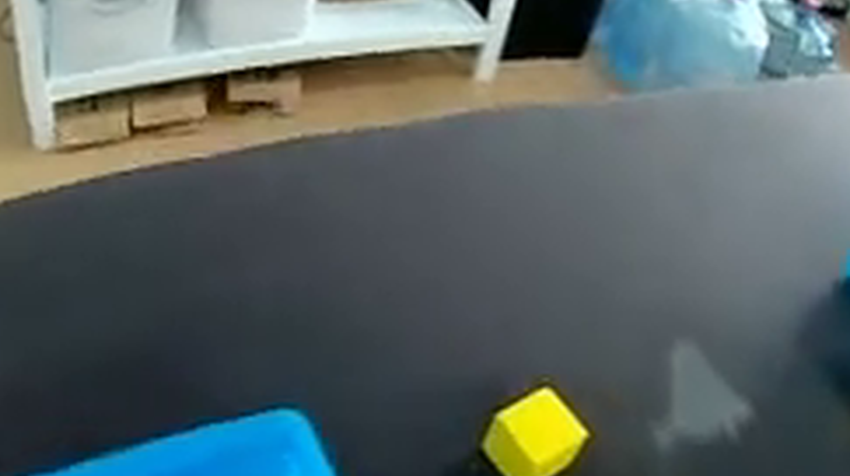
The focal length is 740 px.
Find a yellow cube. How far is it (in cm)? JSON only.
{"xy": [533, 442], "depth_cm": 31.0}
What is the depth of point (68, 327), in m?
0.312
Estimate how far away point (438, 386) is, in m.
0.351
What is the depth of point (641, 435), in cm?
36.1
